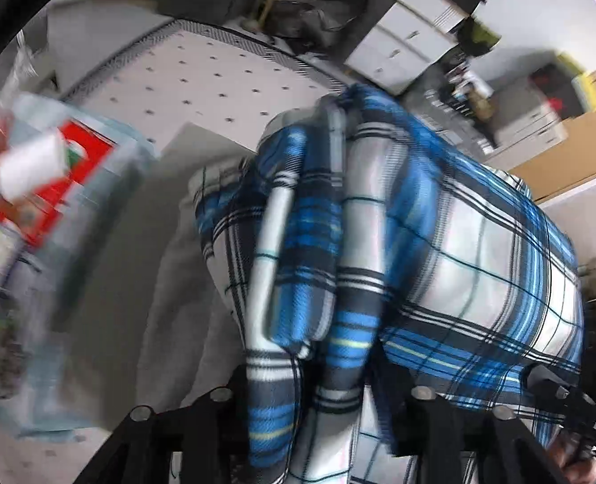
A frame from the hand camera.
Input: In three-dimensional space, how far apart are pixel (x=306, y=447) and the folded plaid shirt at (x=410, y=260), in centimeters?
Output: Somewhere around 7.9 cm.
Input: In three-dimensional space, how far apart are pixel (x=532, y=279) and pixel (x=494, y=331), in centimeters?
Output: Somewhere around 3.7 cm.
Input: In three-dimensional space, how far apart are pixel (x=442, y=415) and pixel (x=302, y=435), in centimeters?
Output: Somewhere around 4.8 cm.
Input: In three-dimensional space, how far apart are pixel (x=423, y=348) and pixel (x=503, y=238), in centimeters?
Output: Somewhere around 6.6 cm.
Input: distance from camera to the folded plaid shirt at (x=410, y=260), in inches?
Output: It's about 3.9 in away.
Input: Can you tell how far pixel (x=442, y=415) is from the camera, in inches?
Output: I'd say 2.1 in.
